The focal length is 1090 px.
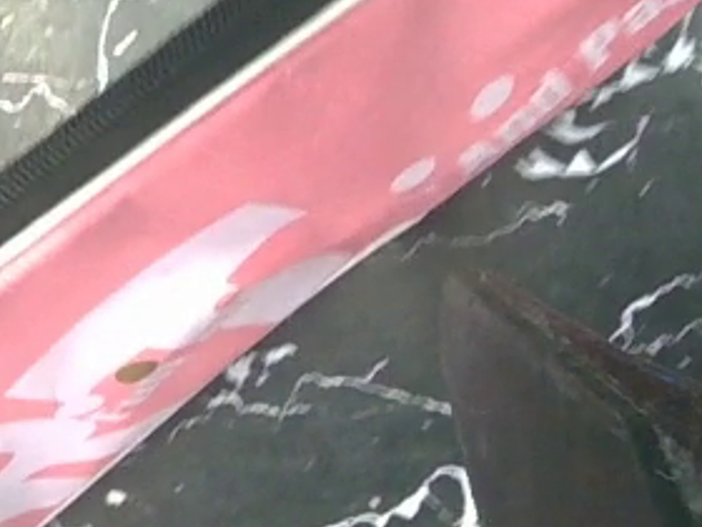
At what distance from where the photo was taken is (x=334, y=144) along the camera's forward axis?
8.66 inches

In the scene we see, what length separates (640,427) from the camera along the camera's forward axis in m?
0.10

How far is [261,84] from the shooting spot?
0.18m

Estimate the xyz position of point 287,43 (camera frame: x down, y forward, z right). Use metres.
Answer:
(-0.037, 0.180, -0.011)

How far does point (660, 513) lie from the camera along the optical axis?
9.1 centimetres

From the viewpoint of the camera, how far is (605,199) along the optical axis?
0.36m

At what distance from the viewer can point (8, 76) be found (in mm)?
383

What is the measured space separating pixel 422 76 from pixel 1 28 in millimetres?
223

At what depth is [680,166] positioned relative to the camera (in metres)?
0.35

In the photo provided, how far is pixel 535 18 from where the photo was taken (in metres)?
0.22

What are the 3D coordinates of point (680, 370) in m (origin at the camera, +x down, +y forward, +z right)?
(0.032, 0.362, 0.100)

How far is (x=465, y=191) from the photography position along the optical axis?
1.189 feet

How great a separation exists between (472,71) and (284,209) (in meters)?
0.05

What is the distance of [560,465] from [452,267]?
0.841ft

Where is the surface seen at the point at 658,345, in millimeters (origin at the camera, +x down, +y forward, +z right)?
(24, 362, 93)
